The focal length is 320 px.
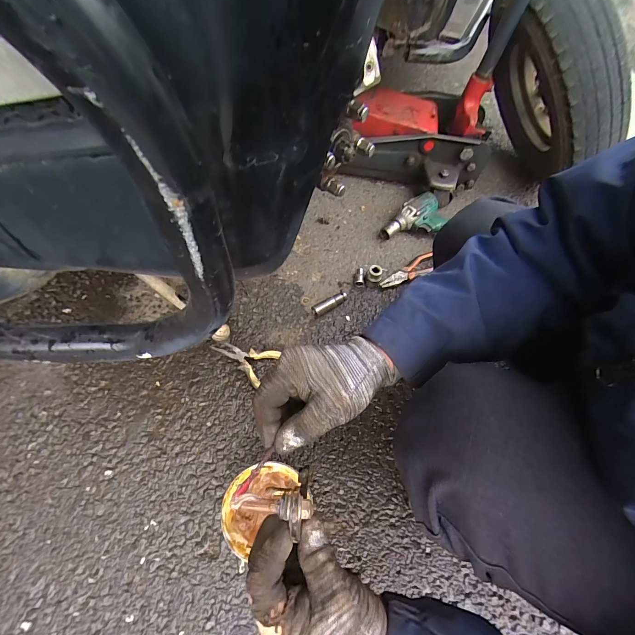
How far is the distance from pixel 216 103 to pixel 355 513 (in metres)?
0.563

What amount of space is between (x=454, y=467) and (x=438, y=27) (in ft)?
2.514

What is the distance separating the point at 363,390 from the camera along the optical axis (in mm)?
265

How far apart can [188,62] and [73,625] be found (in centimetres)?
66.1

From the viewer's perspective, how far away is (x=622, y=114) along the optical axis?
2.106ft

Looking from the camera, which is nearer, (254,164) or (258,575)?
(254,164)

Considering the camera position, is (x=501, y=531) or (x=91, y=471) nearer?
(x=501, y=531)

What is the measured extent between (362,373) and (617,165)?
25.2 cm

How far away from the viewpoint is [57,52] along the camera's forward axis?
0.100 meters

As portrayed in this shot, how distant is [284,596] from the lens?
0.217 metres

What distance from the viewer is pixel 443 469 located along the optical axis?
212mm

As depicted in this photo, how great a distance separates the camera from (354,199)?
89.4cm

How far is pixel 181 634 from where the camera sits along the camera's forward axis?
42.5cm

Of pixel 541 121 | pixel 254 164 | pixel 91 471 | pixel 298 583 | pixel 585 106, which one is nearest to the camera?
pixel 254 164

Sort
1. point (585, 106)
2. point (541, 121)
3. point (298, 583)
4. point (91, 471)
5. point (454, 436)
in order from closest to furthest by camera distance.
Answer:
point (454, 436) → point (298, 583) → point (91, 471) → point (585, 106) → point (541, 121)

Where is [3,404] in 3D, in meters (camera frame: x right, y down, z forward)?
(-0.547, 0.154, 0.561)

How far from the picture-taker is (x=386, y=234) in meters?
0.802

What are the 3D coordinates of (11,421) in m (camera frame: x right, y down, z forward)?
(-0.523, 0.179, 0.549)

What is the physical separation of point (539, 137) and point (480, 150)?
11.32 inches

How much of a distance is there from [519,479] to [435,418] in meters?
0.060

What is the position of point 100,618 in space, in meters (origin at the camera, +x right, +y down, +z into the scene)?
(-0.300, 0.417, 0.429)

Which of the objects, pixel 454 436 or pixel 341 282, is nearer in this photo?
pixel 454 436

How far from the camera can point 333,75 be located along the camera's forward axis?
6.83 inches
